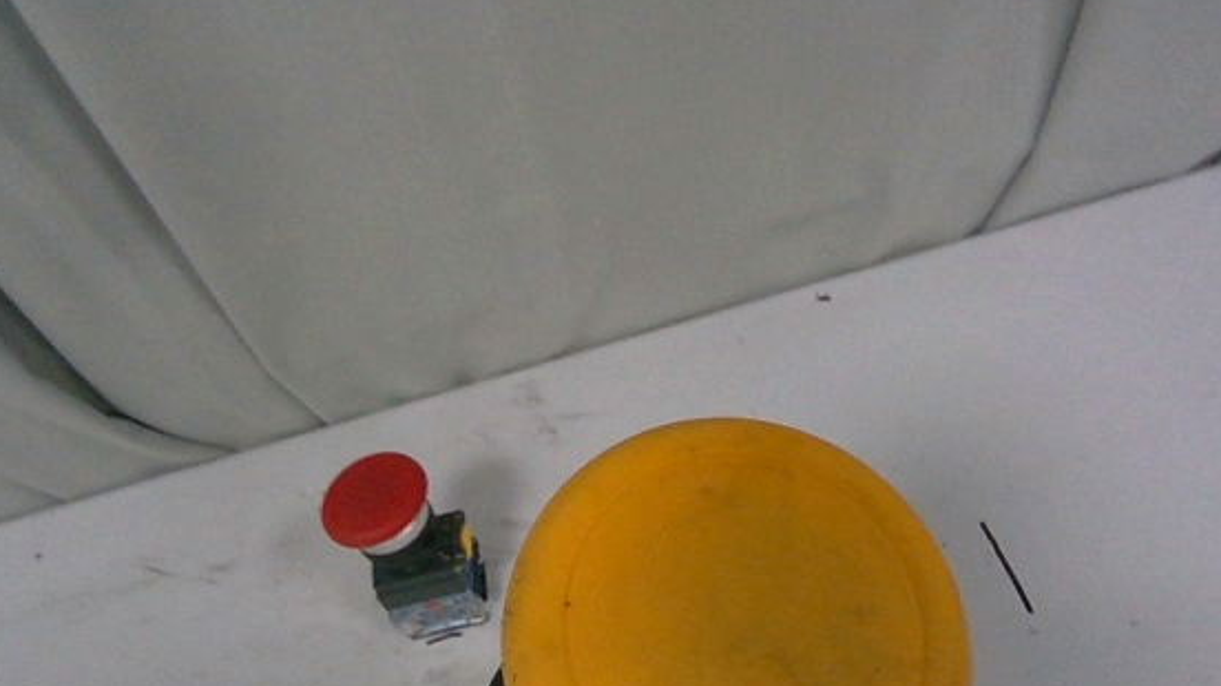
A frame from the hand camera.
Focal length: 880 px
how wide is the red button at (374, 496), more than 0.8 inches? Yes or no? Answer: Yes.
Pick the nearer of the red button at (374, 496) and the yellow button at (737, 658). Answer: The yellow button.
